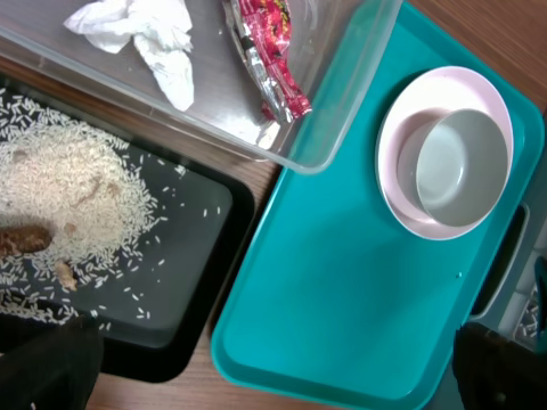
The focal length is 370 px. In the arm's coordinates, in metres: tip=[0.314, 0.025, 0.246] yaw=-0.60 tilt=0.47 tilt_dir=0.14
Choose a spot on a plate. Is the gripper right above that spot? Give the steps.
Plate: pixel (451, 89)
Spot straight below the gripper: (178, 205)
Offset right in the image ≈ 0.288 m
Offset up in the image ≈ 0.116 m
Image right, in the arm's axes = (cos(yaw), sin(yaw)) = (cos(-0.60), sin(-0.60)) = (0.825, -0.565)
Image up, in the arm's axes = (-sin(yaw), cos(yaw)) = (0.565, 0.825)
Move = offset right * image right + offset up * image up = 0.288 * (0.825, -0.565) + 0.116 * (0.565, 0.825) = (0.303, -0.067) m
New position = tip + move = (0.314, 0.025) + (0.303, -0.067) = (0.617, -0.042) m
Distance to move = sqrt(0.303^2 + (-0.067)^2) = 0.310 m
Lined up (within 0.02 m)? 0.310 >= 0.02, so no
